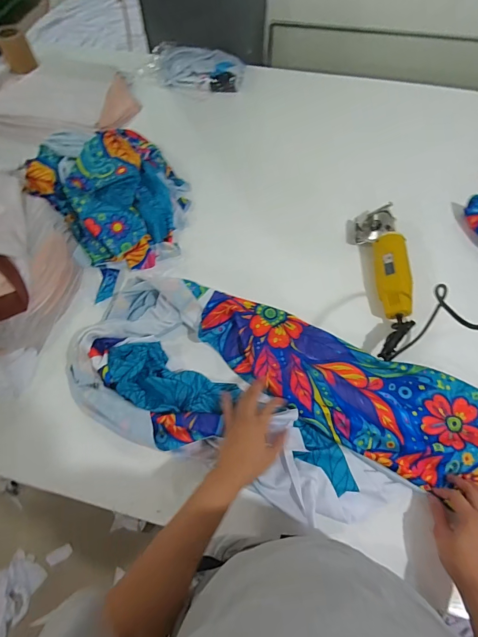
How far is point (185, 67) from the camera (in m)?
0.99
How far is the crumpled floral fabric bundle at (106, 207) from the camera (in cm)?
78.7
